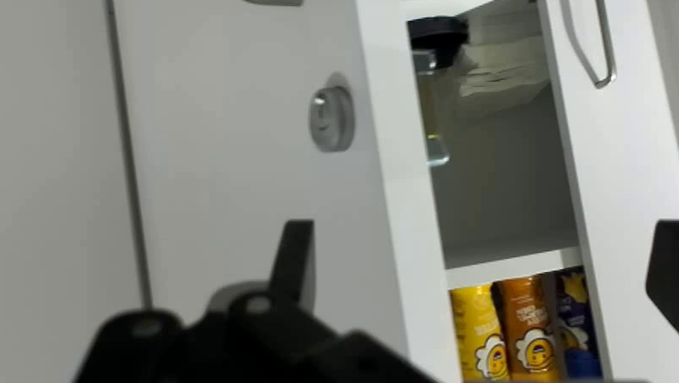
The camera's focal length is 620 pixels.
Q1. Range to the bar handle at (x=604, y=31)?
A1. about 566 millimeters

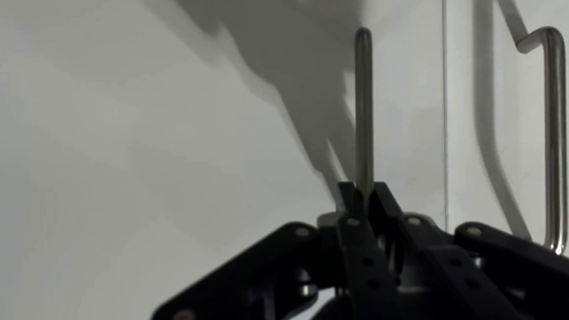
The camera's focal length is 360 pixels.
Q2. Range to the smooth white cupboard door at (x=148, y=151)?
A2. about 211 millimeters

